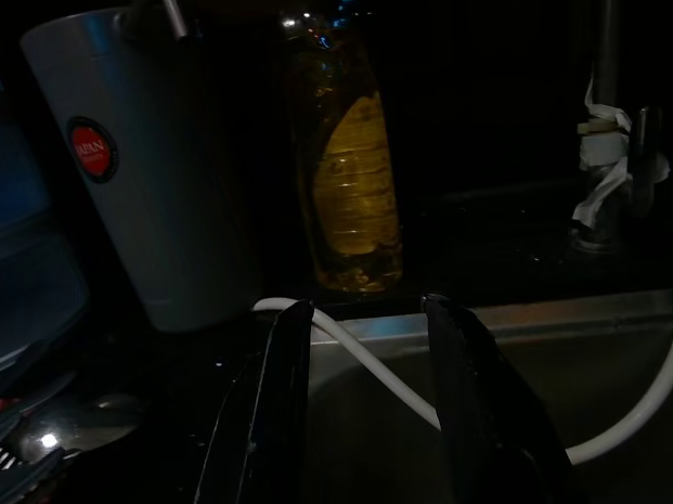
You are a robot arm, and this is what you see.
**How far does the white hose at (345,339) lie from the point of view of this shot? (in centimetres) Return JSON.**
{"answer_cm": 33.5}

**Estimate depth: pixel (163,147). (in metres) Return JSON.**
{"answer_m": 0.307}

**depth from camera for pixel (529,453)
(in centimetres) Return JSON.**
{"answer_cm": 6.3}

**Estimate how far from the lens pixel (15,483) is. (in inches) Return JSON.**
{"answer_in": 7.9}

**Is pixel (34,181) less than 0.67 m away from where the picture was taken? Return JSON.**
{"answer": true}

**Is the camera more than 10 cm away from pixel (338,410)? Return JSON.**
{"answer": true}

